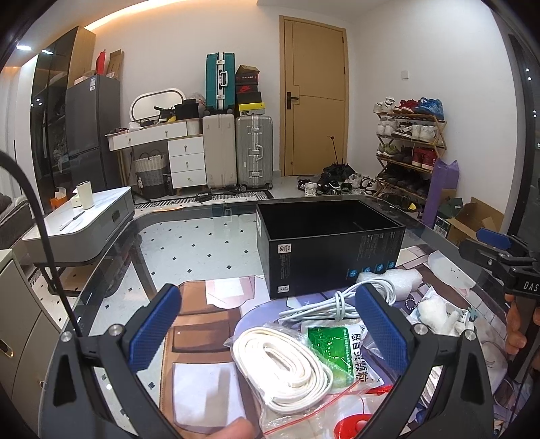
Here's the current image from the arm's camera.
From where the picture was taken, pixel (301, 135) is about 2.361 m away.
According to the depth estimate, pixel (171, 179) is 1.879 m from the camera.
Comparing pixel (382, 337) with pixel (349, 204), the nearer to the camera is pixel (382, 337).
